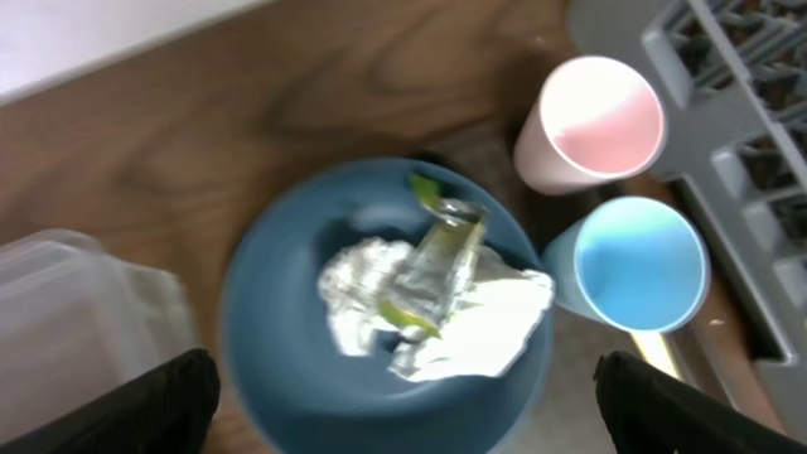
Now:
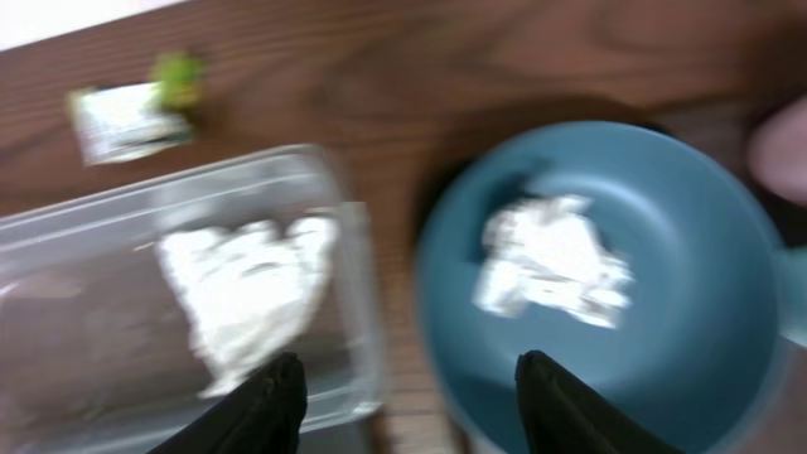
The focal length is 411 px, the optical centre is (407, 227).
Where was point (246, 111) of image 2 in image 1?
[58, 204]
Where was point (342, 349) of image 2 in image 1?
hidden
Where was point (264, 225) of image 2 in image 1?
hidden
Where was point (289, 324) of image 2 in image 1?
hidden
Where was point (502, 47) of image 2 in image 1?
[293, 107]
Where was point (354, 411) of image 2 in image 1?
out of view
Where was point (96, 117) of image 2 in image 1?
out of view
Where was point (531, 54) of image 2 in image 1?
[319, 110]
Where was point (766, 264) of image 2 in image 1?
[518, 250]
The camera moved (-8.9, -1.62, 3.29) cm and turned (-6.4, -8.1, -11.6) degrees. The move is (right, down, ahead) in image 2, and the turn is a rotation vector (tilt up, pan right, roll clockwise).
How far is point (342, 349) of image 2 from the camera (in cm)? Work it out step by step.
Same point in image 1: hidden, so can't triangulate
Depth by eye ≈ 28.4 cm
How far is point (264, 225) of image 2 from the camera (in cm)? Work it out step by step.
Same point in image 1: hidden, so can't triangulate
Depth by eye ≈ 28.1 cm
